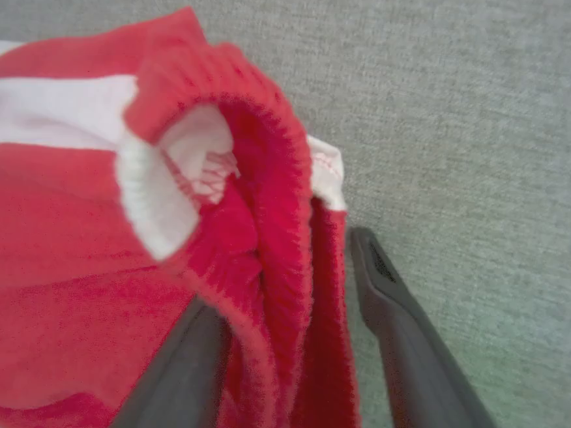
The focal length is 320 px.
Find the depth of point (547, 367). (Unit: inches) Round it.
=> 3 in
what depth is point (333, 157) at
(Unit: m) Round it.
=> 0.09 m
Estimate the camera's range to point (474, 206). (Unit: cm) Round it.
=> 9 cm
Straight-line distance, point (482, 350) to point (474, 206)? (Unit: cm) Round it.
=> 4 cm
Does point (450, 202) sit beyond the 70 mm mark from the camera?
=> Yes
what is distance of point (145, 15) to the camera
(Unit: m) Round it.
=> 0.11 m
